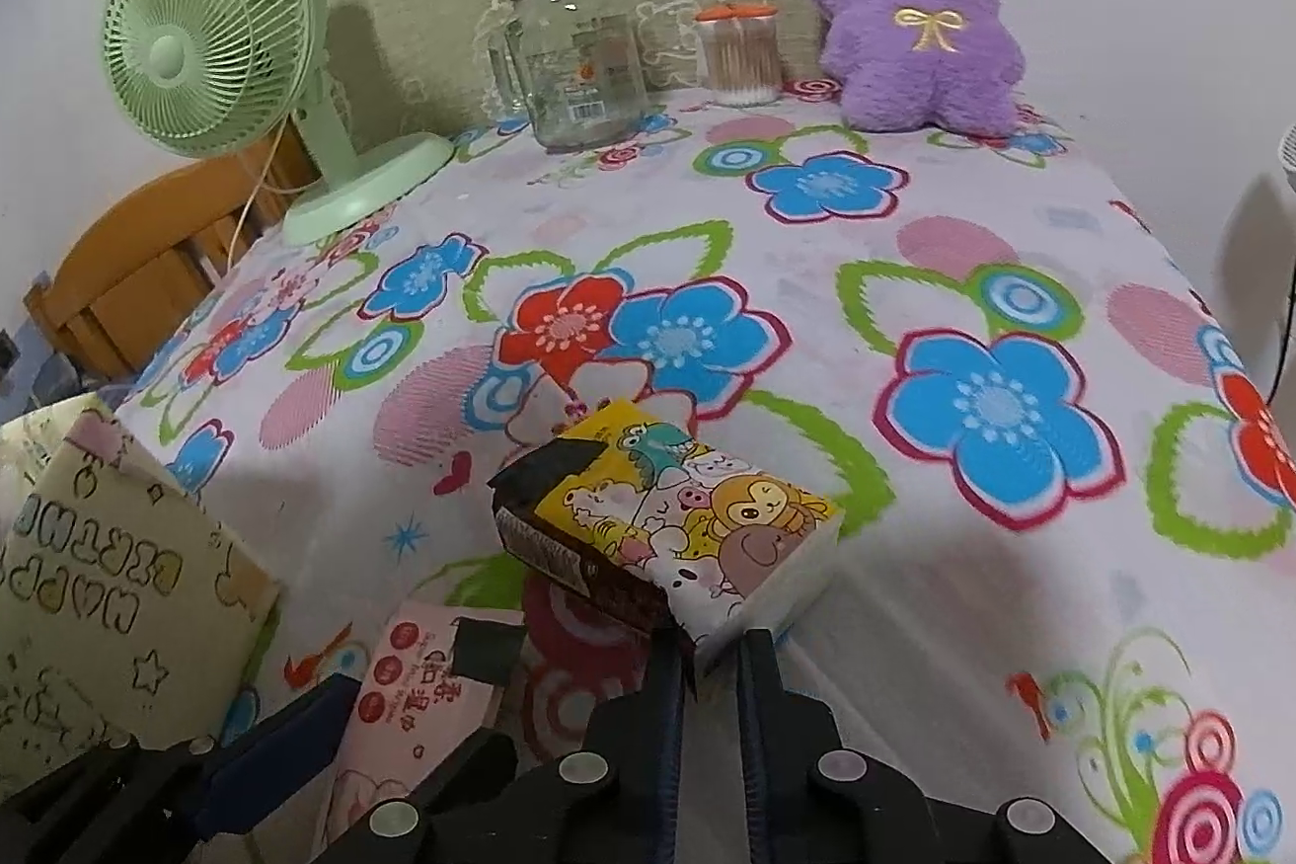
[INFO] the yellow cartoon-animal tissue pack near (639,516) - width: 4.4 centimeters.
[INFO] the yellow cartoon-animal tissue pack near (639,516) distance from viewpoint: 12.6 centimeters.
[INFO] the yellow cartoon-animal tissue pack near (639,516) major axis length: 7.3 centimeters.
